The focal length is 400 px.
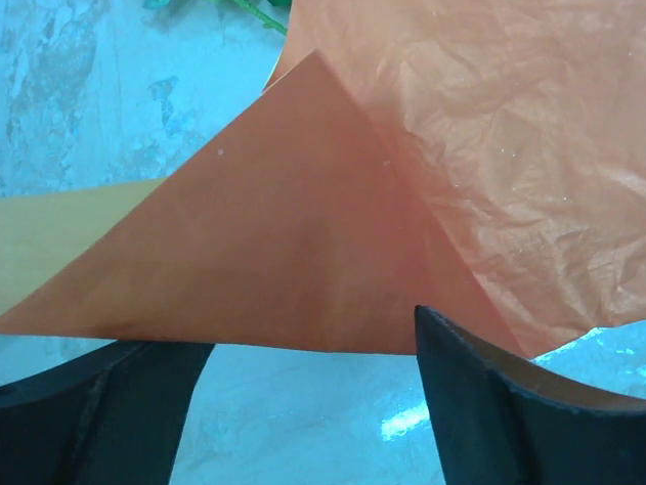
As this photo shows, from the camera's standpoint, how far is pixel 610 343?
232 mm

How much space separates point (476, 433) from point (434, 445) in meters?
0.209

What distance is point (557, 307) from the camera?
0.753ft

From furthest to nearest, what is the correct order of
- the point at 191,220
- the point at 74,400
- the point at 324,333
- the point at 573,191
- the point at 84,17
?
the point at 84,17 > the point at 573,191 > the point at 324,333 > the point at 191,220 > the point at 74,400

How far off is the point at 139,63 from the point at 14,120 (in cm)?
17.6

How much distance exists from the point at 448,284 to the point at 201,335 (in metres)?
0.158

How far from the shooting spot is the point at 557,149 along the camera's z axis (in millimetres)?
230

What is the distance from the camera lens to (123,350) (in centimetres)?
9.7

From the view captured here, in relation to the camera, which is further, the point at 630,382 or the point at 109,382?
the point at 630,382

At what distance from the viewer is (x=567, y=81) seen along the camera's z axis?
0.752 ft

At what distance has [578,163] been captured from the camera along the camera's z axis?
0.226 meters

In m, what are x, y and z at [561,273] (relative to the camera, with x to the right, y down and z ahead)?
(0.138, 0.018, 0.225)

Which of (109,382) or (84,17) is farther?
(84,17)

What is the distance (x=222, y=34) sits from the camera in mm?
338

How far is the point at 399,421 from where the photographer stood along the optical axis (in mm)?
277

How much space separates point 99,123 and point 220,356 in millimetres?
253

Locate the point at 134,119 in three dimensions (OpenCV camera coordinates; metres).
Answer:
(-0.174, -0.114, 0.371)

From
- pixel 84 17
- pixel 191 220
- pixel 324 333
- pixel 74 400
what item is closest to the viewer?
pixel 74 400

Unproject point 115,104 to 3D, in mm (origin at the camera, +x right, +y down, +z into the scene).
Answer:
(-197, -131, 380)

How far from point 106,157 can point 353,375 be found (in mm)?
304

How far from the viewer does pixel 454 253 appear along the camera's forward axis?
0.792ft

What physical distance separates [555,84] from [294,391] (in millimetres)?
272
